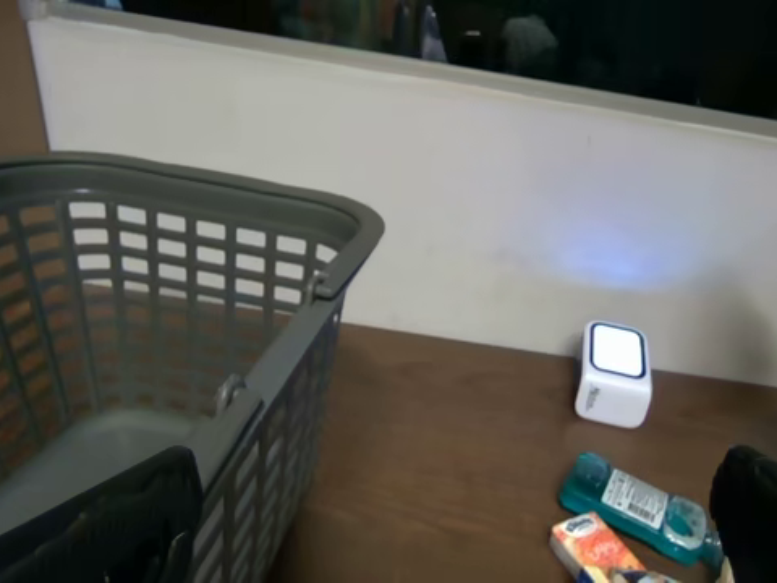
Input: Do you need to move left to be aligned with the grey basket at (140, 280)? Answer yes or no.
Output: yes
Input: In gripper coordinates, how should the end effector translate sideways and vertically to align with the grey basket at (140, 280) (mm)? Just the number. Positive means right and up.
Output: (-264, -118)
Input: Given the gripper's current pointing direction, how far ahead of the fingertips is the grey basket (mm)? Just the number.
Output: 337
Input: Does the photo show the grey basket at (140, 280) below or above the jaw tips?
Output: above
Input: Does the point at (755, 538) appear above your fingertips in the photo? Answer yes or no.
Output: no
